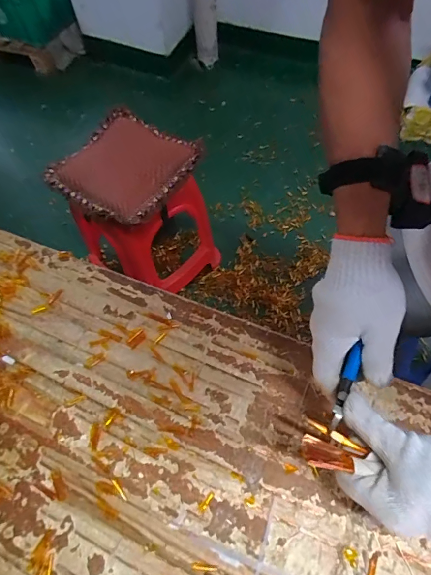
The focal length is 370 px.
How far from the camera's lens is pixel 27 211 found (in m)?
1.735

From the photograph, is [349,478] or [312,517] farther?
[312,517]

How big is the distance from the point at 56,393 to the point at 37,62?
2294mm

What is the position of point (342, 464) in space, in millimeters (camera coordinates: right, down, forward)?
(104, 145, 305)

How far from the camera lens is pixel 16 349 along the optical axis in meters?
0.471

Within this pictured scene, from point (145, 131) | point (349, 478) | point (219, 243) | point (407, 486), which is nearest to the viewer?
point (407, 486)

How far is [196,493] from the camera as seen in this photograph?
381 millimetres

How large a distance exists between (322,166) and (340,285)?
1.500 m

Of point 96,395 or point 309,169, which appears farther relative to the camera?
point 309,169

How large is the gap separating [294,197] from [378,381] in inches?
53.16

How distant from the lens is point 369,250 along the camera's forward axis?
311 millimetres

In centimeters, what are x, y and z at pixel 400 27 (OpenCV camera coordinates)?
(15.4, -21.7, 31.1)

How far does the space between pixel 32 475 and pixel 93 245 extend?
881mm

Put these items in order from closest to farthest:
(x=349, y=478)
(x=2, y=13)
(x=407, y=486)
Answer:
1. (x=407, y=486)
2. (x=349, y=478)
3. (x=2, y=13)

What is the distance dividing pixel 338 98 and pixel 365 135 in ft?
0.135

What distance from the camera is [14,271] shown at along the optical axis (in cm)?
53.0

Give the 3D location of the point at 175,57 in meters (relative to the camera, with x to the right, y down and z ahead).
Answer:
(-0.240, -1.372, 2.222)

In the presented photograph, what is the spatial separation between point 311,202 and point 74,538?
144.9cm

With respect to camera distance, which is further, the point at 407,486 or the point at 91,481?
the point at 91,481

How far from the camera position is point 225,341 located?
0.461m

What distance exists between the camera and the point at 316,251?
4.610 ft

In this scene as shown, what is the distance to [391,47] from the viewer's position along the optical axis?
317 millimetres

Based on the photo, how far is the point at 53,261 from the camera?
1.753ft
